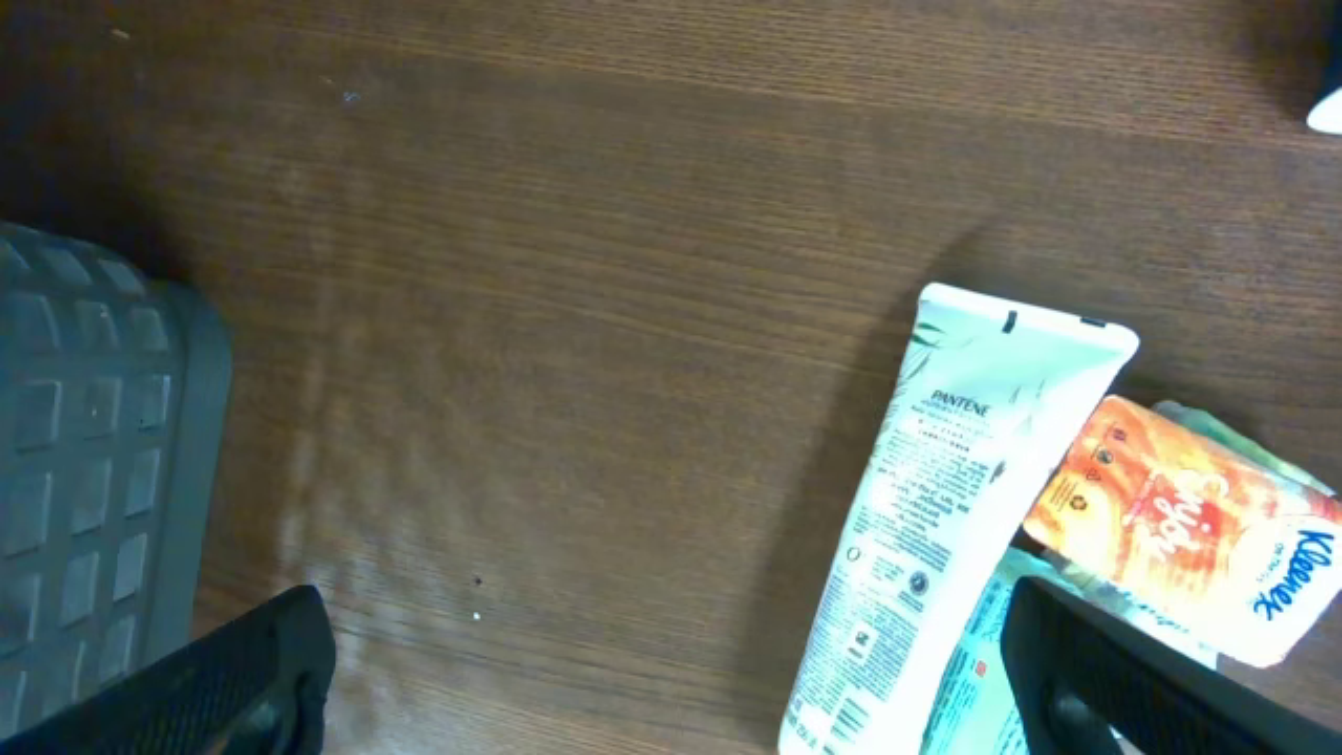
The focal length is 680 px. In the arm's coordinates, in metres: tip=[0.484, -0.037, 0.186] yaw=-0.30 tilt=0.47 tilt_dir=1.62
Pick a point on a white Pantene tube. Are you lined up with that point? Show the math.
White Pantene tube: pixel (1013, 363)
Spot straight below the gripper: (750, 452)
Offset right in the image ≈ 0.091 m
Offset up in the image ≈ 0.037 m
Image right, in the arm's axes = (cos(yaw), sin(yaw)) = (cos(-0.30), sin(-0.30)) = (0.955, -0.296)
Image up, in the arm's axes = (-sin(yaw), cos(yaw)) = (0.296, 0.955)
Move = offset right · image right + offset up · image up = 0.091 · (0.955, -0.296) + 0.037 · (0.296, 0.955) = (0.098, 0.008) m
Goal = tip + move = (0.484, -0.037) + (0.098, 0.008) = (0.582, -0.029) m
Length of the move = √(0.098² + 0.008²) = 0.098 m
Lined up (within 0.02 m)? 0.098 ≥ 0.02, so no
